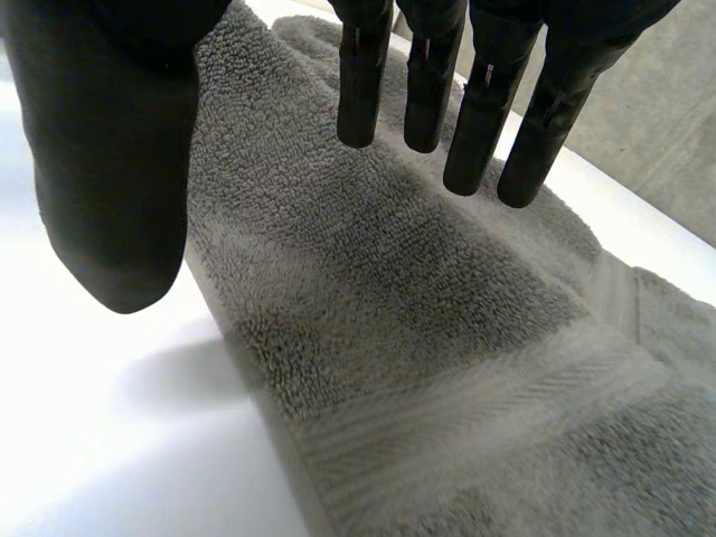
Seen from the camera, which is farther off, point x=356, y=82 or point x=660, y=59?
point x=660, y=59
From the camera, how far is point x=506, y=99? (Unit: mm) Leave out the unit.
124
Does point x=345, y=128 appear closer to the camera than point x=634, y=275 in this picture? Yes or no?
Yes
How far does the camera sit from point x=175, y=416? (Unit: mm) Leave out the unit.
138
